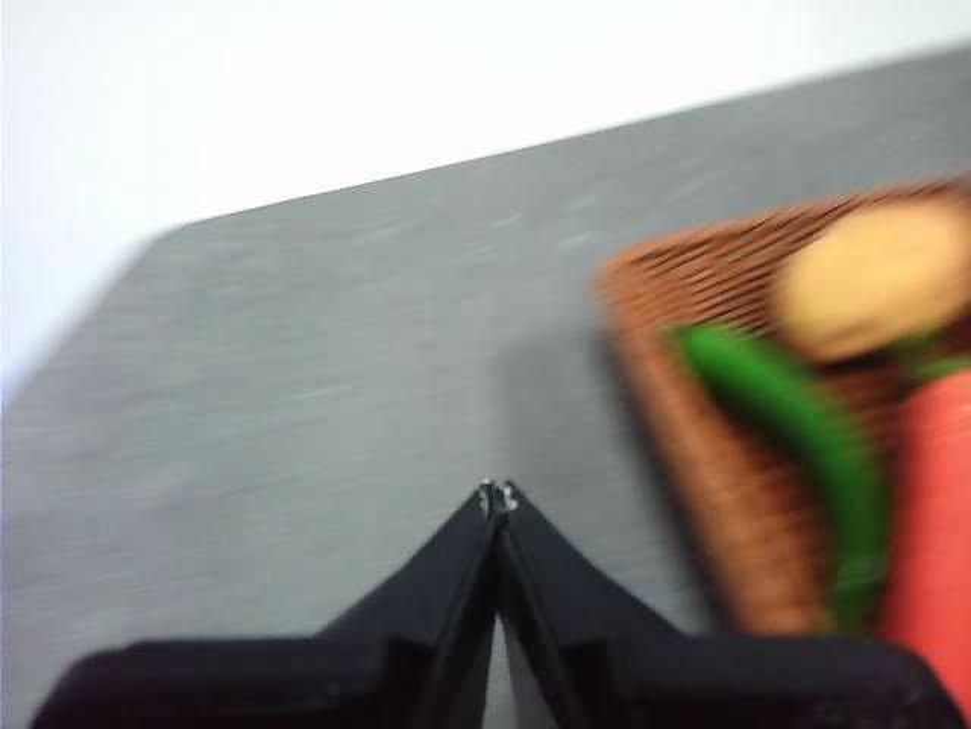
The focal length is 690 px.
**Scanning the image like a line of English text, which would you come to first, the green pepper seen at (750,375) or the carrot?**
The green pepper

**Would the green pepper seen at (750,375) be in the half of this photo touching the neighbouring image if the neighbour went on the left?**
No

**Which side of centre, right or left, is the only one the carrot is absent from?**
Left

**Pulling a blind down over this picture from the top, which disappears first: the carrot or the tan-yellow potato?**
The tan-yellow potato

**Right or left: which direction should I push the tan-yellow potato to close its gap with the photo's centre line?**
Left

